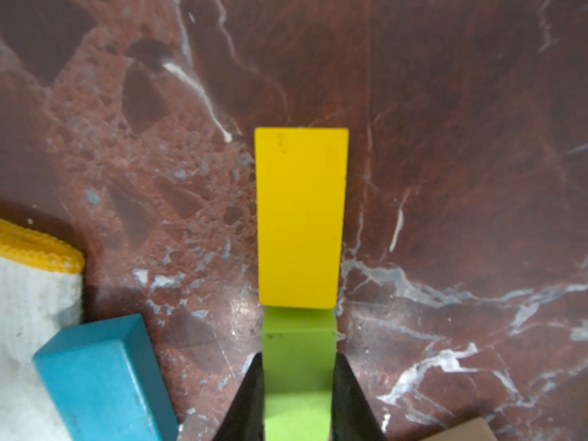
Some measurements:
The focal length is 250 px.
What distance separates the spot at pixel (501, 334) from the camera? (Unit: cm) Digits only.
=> 9.0
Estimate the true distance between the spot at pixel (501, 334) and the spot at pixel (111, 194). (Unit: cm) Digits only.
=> 14.7
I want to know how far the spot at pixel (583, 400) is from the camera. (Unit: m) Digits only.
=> 0.096
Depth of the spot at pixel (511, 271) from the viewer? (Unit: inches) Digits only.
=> 3.3
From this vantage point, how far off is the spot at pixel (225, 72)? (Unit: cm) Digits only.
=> 7.2
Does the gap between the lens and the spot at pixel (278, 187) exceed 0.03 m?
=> Yes.
